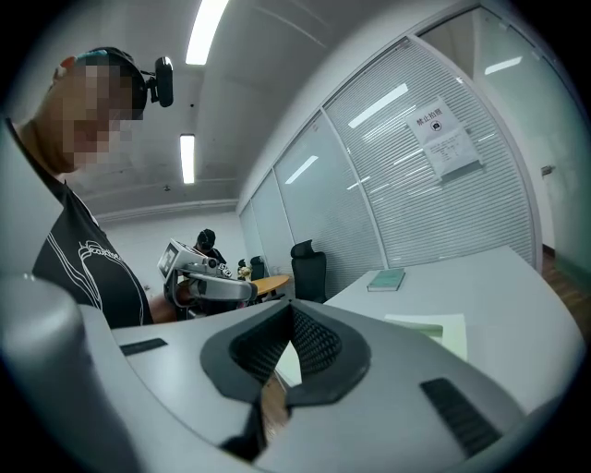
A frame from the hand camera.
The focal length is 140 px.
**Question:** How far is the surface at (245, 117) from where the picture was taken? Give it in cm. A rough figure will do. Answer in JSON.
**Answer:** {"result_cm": 221}

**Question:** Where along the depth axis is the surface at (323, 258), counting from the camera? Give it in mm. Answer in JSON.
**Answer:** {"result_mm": 1324}

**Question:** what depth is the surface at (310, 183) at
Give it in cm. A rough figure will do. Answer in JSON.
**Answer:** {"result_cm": 155}

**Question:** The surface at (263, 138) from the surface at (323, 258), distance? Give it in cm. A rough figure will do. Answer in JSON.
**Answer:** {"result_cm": 235}

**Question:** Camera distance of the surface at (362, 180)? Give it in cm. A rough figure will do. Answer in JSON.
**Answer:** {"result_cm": 105}

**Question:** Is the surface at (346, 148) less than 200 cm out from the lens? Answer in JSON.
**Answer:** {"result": true}

